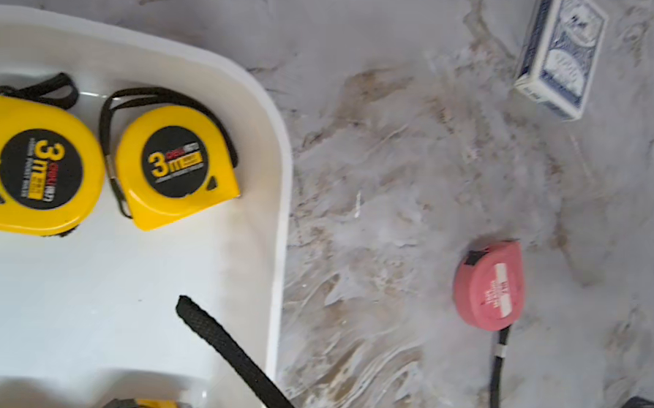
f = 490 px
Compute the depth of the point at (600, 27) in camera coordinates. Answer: Looks like 42.5cm.
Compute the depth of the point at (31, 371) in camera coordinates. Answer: Looks like 24.6cm.
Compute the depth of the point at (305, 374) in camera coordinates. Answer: Looks like 32.3cm.
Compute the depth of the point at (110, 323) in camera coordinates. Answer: Looks like 26.3cm.
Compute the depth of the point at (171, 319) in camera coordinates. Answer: Looks like 27.8cm.
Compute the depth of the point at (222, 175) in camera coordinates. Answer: Looks like 26.5cm.
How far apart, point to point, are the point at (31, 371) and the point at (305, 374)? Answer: I'd say 15.9cm.
